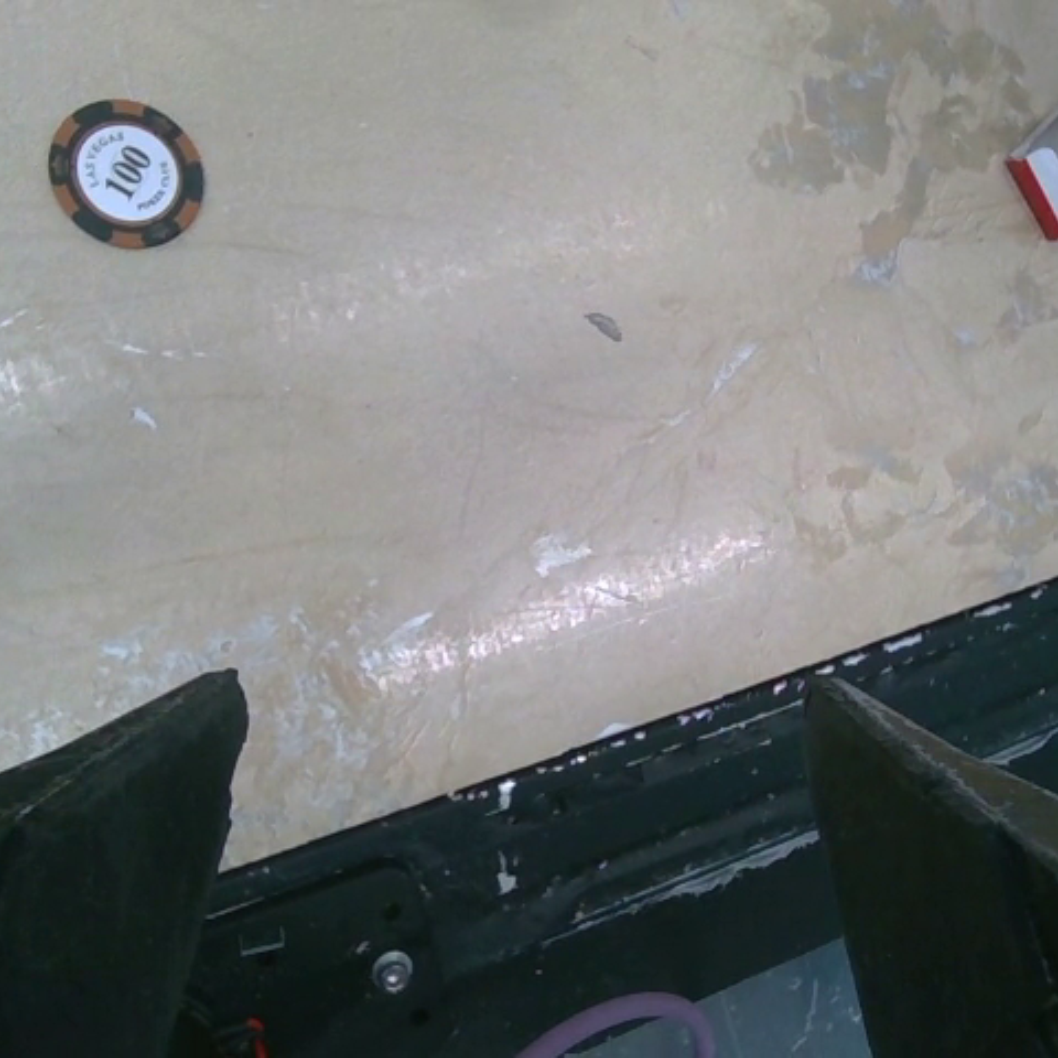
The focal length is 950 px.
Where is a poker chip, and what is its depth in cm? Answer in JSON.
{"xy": [122, 155], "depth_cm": 26.3}
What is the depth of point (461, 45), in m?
0.291
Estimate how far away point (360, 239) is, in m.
0.289
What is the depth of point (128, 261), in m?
0.268
